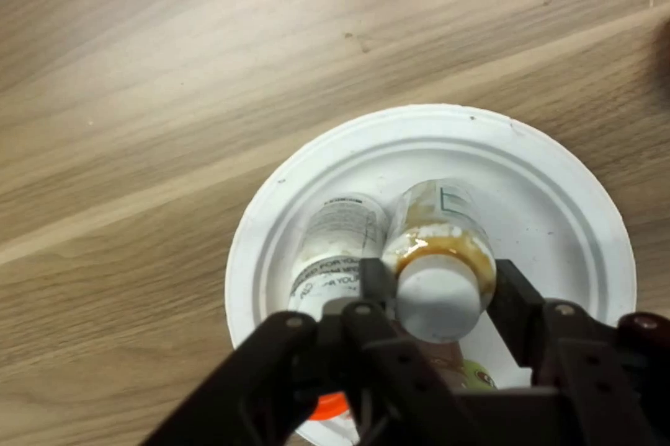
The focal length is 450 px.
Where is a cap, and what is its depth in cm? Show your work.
Position in the image: (439, 304)
Opposite edges: (439, 254), (439, 342)
Span in pixels = 342 - 254 = 88 px
Physical span: about 3.0 cm
Depth = focal length * physical span / span in pixels = 450 * 3.0 / 88 = 15.3 cm
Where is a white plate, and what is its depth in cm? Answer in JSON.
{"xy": [554, 228], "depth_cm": 24.1}
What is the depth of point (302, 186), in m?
0.228
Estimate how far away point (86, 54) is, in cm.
24.1
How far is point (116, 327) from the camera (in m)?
0.287
